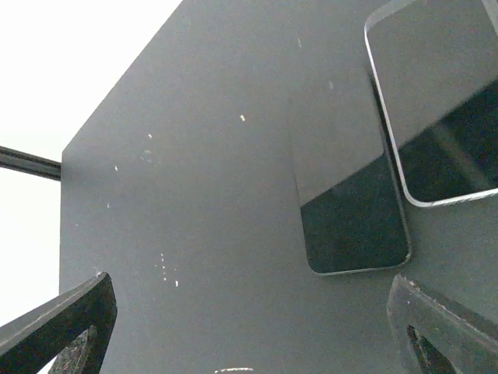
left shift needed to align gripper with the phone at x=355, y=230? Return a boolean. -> false
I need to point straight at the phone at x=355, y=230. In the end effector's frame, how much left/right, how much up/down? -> right 6.8cm, then down 4.1cm
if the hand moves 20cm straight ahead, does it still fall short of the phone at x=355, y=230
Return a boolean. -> false
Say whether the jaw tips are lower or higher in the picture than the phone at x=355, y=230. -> lower
